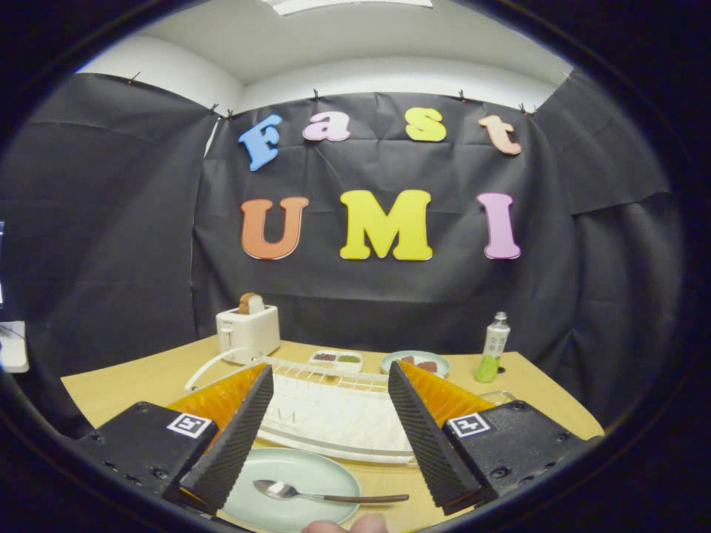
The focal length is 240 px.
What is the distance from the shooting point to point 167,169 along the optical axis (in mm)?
730

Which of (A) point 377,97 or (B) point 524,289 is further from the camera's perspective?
(A) point 377,97

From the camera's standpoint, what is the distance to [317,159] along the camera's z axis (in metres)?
0.929

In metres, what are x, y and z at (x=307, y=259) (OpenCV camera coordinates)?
(-0.184, -0.032, 0.915)

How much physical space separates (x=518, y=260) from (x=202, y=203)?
144.1 centimetres

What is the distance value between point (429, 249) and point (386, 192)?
301mm

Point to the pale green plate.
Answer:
[296,474]

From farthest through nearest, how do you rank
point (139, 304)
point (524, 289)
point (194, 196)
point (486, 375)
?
point (194, 196) → point (524, 289) → point (139, 304) → point (486, 375)

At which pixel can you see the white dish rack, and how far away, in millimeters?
(333,411), 361 millimeters

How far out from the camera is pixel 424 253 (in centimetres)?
87.4

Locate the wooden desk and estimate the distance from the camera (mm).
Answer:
(148, 381), 327 mm

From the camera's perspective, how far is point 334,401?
1.315 ft

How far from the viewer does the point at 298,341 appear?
90.6cm

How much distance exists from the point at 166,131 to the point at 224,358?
1177 mm

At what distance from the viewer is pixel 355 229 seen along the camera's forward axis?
0.904m

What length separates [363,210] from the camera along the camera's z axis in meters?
0.905

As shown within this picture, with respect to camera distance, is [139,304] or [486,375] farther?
[139,304]

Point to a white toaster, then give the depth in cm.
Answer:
(248, 333), 54.6 cm

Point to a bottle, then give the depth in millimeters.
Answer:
(493, 348), 483 millimeters

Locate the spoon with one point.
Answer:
(326,494)

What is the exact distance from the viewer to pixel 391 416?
34.9cm

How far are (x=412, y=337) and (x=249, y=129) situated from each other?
1.384m

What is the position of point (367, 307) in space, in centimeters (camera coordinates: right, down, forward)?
(4.7, 17.6, 88.3)
